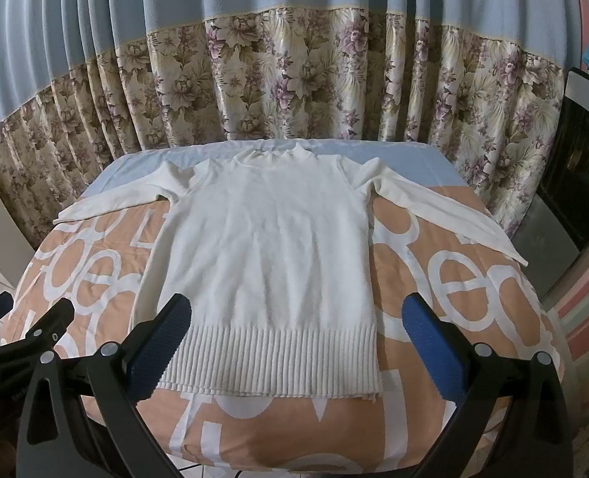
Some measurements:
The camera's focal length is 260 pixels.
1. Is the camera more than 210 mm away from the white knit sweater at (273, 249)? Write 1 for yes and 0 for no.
1
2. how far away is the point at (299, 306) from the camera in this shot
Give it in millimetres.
around 320 mm
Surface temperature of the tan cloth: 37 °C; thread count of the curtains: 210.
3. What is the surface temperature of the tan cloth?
The surface temperature of the tan cloth is 37 °C.
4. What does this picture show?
It shows a white knit top laid out with its sleeves spread on a tan, letter-printed cloth in front of floral curtains, with robotic grippers in the foreground.
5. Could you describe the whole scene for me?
A white long-sleeved knit top is spread out flat on a surface covered with tan fabric that has large white lettering, with a light blue section at the far end. Behind it hang floral curtains with a light blue upper part. Black gripper parts with blue pads reach in from the bottom of the view.
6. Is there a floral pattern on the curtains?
Yes, the curtains have a floral pattern.
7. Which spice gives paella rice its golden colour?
Saffron
